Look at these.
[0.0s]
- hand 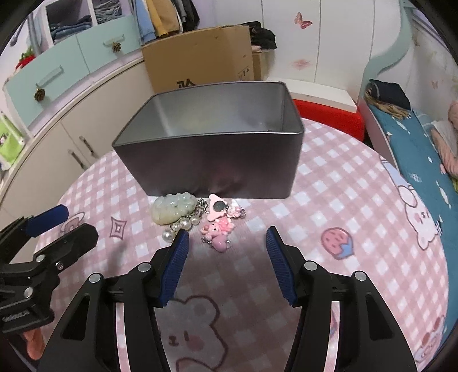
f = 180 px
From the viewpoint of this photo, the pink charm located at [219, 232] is 136 mm away.
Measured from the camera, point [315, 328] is 40 mm away.
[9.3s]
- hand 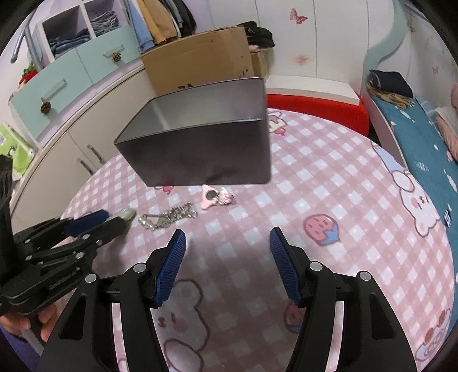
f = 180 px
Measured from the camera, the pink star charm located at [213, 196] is 159 mm away.
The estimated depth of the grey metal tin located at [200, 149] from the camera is 135 mm.
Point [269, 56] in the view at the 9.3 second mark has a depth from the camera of 1027 mm.
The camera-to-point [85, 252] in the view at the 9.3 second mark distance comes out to 96 mm.
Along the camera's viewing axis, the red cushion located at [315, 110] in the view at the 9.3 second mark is 931 mm out.
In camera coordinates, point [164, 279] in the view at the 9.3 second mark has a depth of 74 mm.
